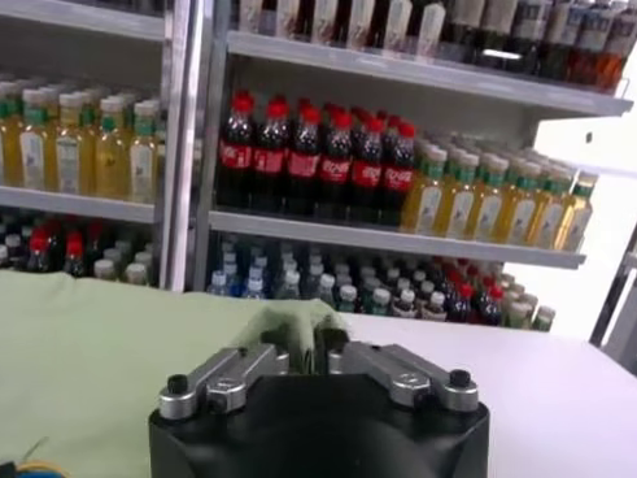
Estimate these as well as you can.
- Please tell me the depth of the clothes at x=30, y=351 as seen from the camera. Measure in centimetres. Just the number.
= 28.0
- From where the camera stands, is the spot at pixel x=360, y=66 or the spot at pixel x=414, y=255 closer?
= spot at pixel x=360, y=66
- What's the camera depth reading for the spot at pixel x=509, y=86 in centimetres? Just the number.
= 91.6
- Could you figure out which of the spot at pixel x=629, y=27 and the spot at pixel x=542, y=300 is farther away?
= spot at pixel x=542, y=300
- Depth reading at the spot at pixel x=47, y=125 in centimetres? Just the number.
= 83.4
- What's the distance from my viewpoint to the spot at pixel x=353, y=208 in centimetres? Just the number.
= 96.0
- Judging from the image, how far is the spot at pixel x=509, y=86 from the clothes at x=30, y=351 in centimetres? Just the number.
= 95.4
